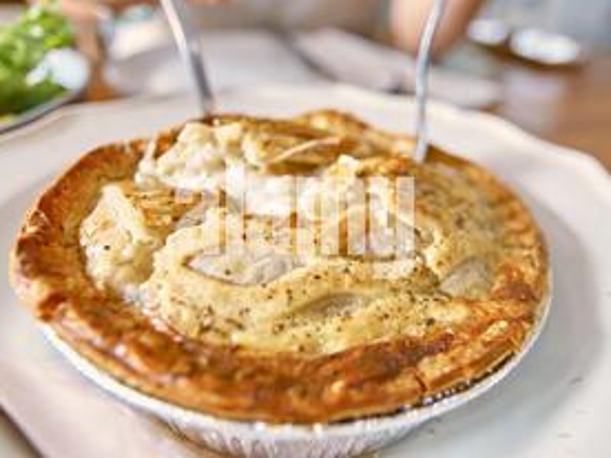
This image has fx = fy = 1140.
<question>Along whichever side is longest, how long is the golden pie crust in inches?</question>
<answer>About 5.8 in.</answer>
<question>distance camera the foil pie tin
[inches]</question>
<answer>About 10.8 in.</answer>
